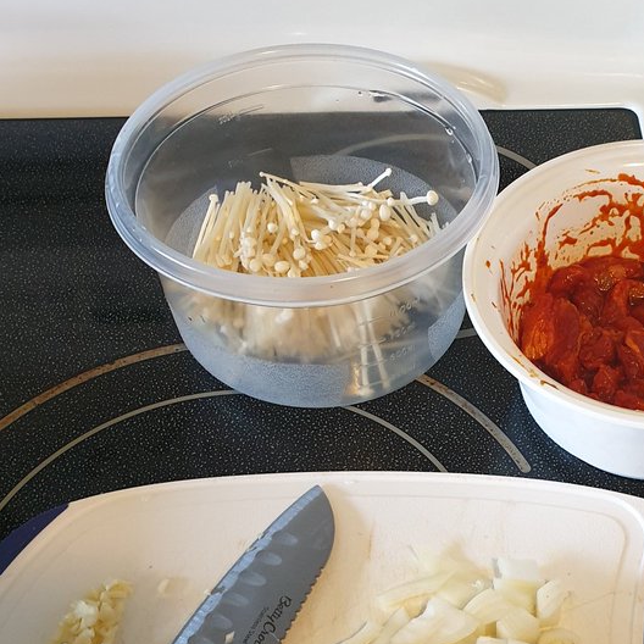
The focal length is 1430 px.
Measured across, the clear plastic container near (314, 148) comes to 17 centimetres.
